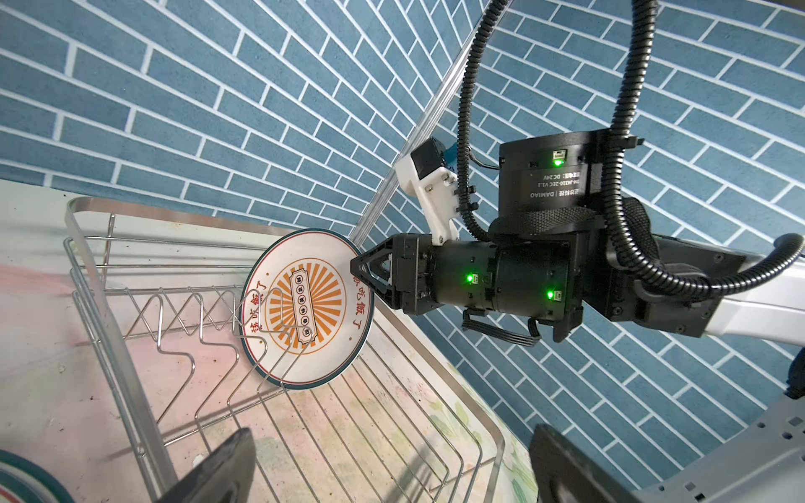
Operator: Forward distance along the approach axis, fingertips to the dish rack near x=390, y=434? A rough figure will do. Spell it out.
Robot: two hundred millimetres
